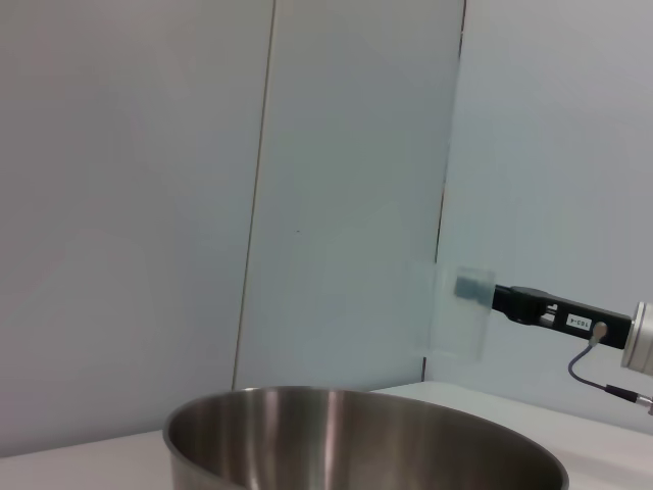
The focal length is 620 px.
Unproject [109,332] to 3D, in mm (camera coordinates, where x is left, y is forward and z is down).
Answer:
(187, 559, 76)

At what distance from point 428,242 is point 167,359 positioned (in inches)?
18.37

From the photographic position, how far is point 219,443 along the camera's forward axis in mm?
386

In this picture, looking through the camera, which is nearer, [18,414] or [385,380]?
[18,414]

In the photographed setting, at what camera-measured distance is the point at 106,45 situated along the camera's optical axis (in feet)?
1.709

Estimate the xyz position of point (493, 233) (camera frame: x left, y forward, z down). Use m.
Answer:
(-0.248, 0.891, -0.021)

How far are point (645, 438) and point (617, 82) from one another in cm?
43.2

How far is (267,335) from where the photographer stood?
70.7 centimetres

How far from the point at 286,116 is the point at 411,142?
0.250 metres

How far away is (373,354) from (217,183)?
1.204 ft

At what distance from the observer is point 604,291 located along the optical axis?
78.2cm

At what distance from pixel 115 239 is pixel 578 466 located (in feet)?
1.600

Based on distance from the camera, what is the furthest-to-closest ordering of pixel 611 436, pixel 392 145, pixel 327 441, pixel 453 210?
pixel 453 210, pixel 392 145, pixel 611 436, pixel 327 441

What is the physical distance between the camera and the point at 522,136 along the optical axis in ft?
2.837

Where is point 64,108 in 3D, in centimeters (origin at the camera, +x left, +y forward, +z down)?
(20.4, 50.2, -11.1)

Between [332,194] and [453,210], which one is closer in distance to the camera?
[332,194]

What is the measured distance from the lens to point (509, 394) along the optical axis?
2.838 ft

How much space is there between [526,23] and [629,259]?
1.152 feet

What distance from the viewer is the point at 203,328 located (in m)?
0.637

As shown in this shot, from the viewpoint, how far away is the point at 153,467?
19.70 inches

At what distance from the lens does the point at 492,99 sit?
35.43 inches

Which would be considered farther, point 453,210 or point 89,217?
point 453,210

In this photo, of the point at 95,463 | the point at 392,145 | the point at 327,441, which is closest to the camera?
the point at 327,441
